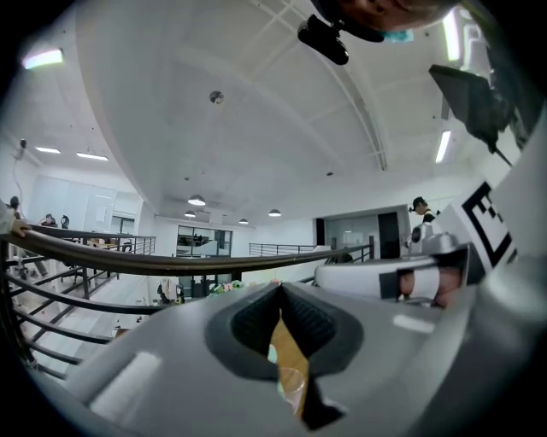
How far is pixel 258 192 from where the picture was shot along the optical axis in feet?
18.48

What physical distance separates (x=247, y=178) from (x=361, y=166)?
12.887ft

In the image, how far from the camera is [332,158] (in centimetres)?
337.5

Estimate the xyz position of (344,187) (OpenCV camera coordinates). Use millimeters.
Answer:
(2519, -1134, 4328)

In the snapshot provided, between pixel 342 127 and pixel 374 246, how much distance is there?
4840 millimetres

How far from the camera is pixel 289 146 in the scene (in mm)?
2989

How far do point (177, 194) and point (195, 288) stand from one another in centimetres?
476.7

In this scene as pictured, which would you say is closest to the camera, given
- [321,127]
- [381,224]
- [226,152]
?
[321,127]

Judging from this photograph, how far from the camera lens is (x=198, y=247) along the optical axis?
5.83m

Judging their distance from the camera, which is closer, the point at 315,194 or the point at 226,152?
the point at 226,152

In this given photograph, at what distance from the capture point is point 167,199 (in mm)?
5179

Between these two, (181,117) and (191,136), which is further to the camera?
(191,136)

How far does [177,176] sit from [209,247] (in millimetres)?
3803

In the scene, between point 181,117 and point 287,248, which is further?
point 287,248

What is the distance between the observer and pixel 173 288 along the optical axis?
16.139ft

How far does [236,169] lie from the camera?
3.89m

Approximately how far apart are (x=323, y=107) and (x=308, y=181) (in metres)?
2.98

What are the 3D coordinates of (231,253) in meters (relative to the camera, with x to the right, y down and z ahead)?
(-2.521, 2.022, 6.937)

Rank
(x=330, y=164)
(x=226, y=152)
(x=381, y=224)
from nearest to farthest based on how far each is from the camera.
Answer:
1. (x=226, y=152)
2. (x=330, y=164)
3. (x=381, y=224)

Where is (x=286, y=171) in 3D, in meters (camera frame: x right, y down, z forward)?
(0.363, -1.549, 4.153)

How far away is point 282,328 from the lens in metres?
0.45

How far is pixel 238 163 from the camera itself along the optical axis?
3589mm

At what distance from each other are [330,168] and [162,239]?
7.58m
